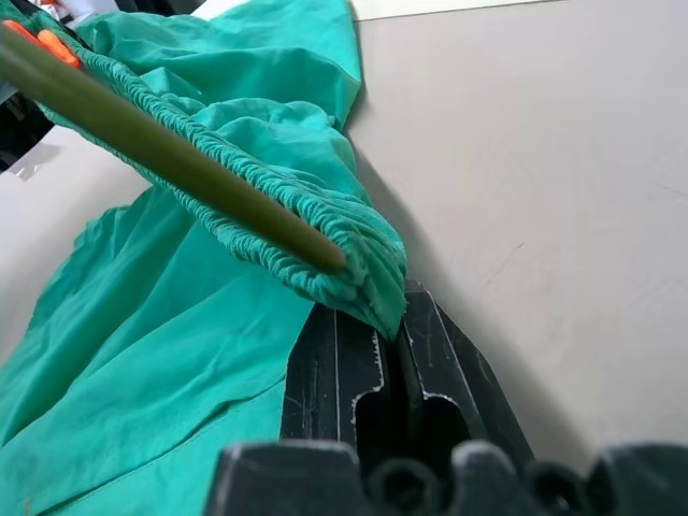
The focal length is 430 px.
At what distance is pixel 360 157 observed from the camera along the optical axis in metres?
0.242

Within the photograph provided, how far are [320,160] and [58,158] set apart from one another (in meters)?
0.495

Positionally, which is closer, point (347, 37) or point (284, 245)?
point (284, 245)

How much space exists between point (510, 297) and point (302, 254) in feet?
0.360

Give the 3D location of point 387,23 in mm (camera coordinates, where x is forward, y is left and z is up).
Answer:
(341, -36, 188)

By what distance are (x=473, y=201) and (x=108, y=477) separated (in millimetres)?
182

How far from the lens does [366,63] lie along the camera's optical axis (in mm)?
313

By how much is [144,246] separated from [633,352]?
9.29 inches

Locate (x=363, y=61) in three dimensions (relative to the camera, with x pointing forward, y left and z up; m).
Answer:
(0.315, -0.016, 0.144)

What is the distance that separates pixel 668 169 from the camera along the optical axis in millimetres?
152

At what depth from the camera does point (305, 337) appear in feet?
0.214

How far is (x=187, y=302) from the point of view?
20.2 centimetres

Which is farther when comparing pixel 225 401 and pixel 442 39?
pixel 442 39

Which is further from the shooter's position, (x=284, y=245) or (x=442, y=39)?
(x=442, y=39)

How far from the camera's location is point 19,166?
0.563m

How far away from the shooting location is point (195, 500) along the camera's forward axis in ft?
0.442

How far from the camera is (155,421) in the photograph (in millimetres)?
161

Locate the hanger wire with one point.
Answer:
(162, 145)
